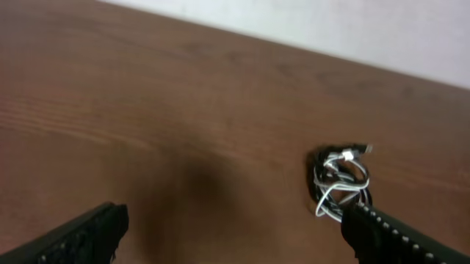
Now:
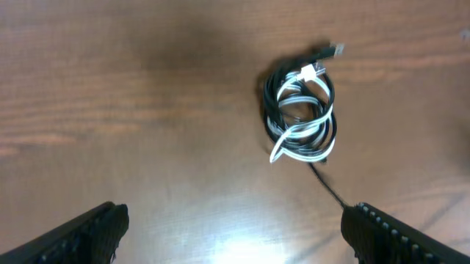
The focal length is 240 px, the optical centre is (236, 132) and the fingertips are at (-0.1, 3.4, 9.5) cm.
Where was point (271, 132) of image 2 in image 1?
[316, 189]
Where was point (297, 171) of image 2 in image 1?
[336, 230]
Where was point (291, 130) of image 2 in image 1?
[335, 189]
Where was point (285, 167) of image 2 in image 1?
[327, 225]
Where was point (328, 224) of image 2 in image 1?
out of view
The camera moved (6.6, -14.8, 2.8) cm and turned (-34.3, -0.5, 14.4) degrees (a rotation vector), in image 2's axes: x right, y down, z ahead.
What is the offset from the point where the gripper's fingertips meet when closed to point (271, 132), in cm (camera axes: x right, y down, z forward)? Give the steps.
Same point in image 1: (316, 189)
Lens distortion: small
Corrected for the turn = (316, 189) rotated by (34.3, 0.5, -14.4) degrees = (317, 17)
Parallax in y = 17 - 132 = -115 px
Pixels from centre = 17 - 132 = -115 px
Depth = (focal length · move down - pixels from centre · move ahead) / parallax = (240 · (-14.8) - (-115) · 2.8) / (-115) = (-3552 - (-322)) / (-115) = -3230 / (-115) = 28.1 cm
Right of the camera = (x - centre x) · depth / focal length = (271 - 236) · 28.1 / 240 = 4.1 cm
Down from the camera = (y - centre y) · depth / focal length = (132 - 132) · 28.1 / 240 = 0.0 cm
From the fingertips = (right, down, depth) - fingertips = (4.1, 0.0, 28.1) - (-0.1, 3.4, 9.5) = (4.2, -3.4, 18.6) cm
Is that point where the fingertips would close? no
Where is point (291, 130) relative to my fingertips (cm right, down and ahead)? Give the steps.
Same point in image 1: (335, 189)
Lens distortion: small
Corrected for the turn = (335, 189) rotated by (34.3, 0.5, -14.4) degrees = (338, 11)
Parallax in y = 11 - 130 = -119 px
Pixels from centre = 11 - 132 = -121 px
Depth = (focal length · move down - pixels from centre · move ahead) / parallax = (240 · (-14.8) - (-121) · 2.8) / (-119) = (-3552 - (-338.8)) / (-119) = -3213.2 / (-119) = 27.0 cm
Right of the camera = (x - centre x) · depth / focal length = (291 - 236) · 27.0 / 240 = 6.2 cm
Down from the camera = (y - centre y) · depth / focal length = (130 - 132) · 27.0 / 240 = -0.2 cm
From the fingertips = (right, down, depth) - fingertips = (6.2, -0.2, 27.0) - (-0.1, 3.4, 9.5) = (6.3, -3.6, 17.5) cm
Is that point where the fingertips would close? no
